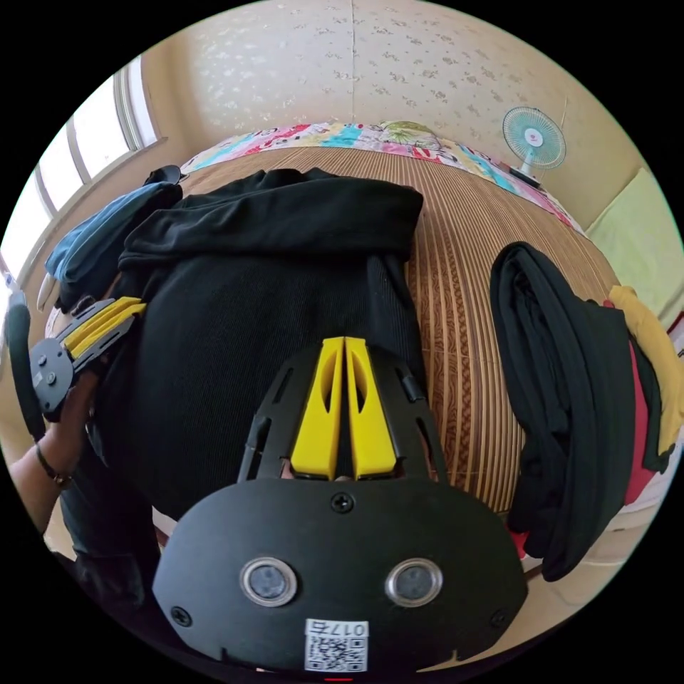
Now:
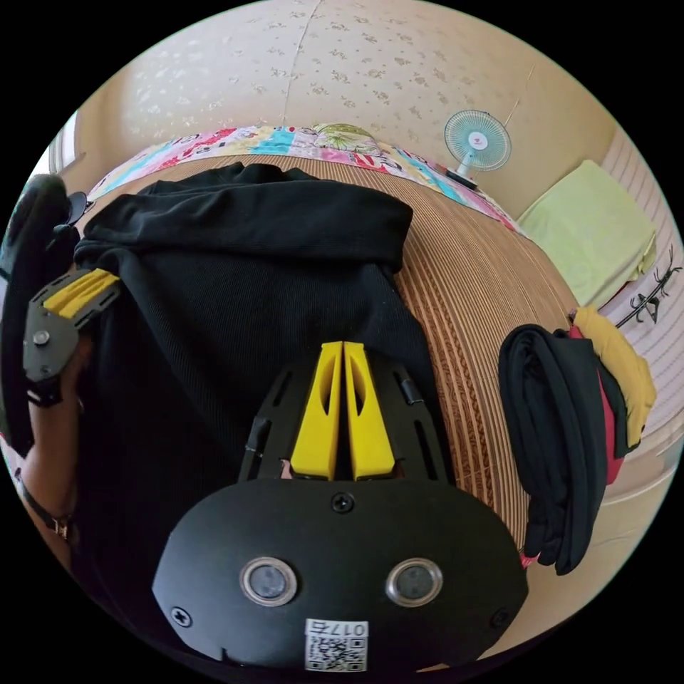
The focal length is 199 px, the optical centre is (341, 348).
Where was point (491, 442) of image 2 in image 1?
[475, 340]
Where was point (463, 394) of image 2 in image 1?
[448, 293]
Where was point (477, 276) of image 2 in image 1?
[499, 236]
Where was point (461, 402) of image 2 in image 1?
[444, 298]
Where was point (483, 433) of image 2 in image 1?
[465, 328]
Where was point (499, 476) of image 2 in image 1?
[483, 378]
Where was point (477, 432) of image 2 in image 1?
[458, 325]
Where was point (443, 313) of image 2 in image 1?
[446, 246]
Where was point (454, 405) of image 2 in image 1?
[436, 297]
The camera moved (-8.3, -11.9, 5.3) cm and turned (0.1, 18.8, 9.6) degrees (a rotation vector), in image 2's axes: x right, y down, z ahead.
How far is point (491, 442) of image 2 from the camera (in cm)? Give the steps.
Match in image 1: (475, 340)
Lens distortion: too large to triangulate
Estimated depth ≈ 15.3 cm
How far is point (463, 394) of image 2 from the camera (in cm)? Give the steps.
Match in image 1: (448, 293)
Lens distortion: too large to triangulate
Estimated depth ≈ 17.2 cm
